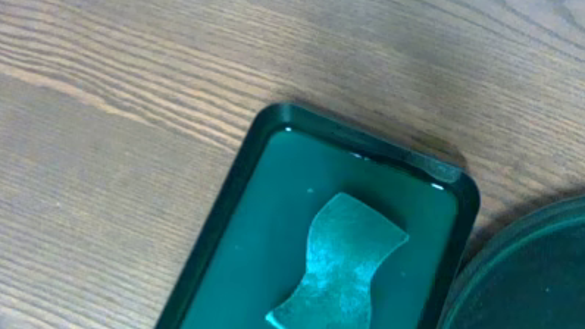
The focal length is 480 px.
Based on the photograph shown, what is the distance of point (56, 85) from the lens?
454 mm

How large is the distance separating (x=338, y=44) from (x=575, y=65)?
22.4 cm

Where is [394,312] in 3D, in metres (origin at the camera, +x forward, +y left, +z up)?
(0.367, -0.081, -0.118)

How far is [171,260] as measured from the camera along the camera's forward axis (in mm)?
395

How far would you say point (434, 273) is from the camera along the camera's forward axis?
1.227ft

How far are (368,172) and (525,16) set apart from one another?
22.4 centimetres

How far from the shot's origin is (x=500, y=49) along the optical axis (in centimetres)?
43.9

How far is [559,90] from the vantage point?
0.42 metres

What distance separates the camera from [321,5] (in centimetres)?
46.7

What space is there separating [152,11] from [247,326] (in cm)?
30.5

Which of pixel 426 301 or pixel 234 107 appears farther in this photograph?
pixel 234 107

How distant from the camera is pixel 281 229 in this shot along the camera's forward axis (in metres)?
0.39

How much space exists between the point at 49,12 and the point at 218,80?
17.5 centimetres

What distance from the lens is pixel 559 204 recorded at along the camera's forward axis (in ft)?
1.21

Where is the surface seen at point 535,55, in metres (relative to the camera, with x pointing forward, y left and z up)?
(0.435, -0.230, 0.104)

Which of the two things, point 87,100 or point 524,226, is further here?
point 87,100

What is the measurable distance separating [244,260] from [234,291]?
0.084ft

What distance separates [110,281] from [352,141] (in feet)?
0.74

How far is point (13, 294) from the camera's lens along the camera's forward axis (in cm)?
39.6

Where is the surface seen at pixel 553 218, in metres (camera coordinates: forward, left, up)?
(0.370, -0.215, -0.044)

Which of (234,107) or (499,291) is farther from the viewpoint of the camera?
(234,107)
